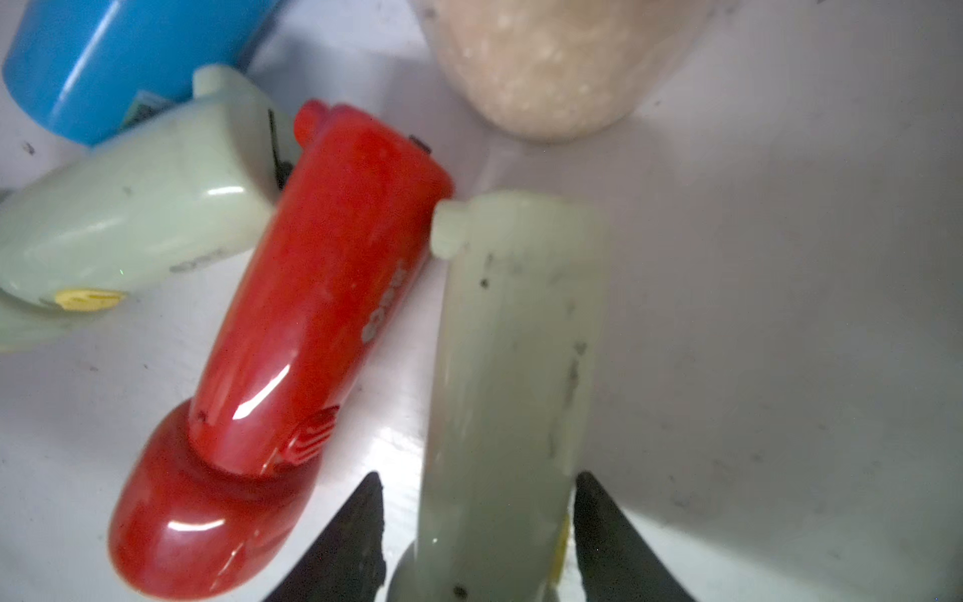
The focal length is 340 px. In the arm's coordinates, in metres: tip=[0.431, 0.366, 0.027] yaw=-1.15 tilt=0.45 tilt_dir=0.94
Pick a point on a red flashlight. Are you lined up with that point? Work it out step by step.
Red flashlight: pixel (218, 485)
Where the gripper would land: (480, 490)
Error right in the image ≈ -0.060 m
Error up in the image ≈ 0.008 m
Image right, in the arm's axes = (cos(yaw), sin(yaw)) = (cos(-1.15), sin(-1.15)) = (0.408, -0.913)
Image up, in the arm's axes = (-sin(yaw), cos(yaw)) = (0.913, 0.408)
Move = error right × image right + error up × image up = -0.060 × (0.408, -0.913) + 0.008 × (0.913, 0.408) = (-0.017, 0.058) m
Goal = tip + move = (0.431, 0.366) + (-0.017, 0.058) = (0.414, 0.424) m
Length of the move = √((-0.017)² + 0.058²) = 0.060 m
Lined up (within 0.02 m)? 0.060 ≥ 0.02, so no
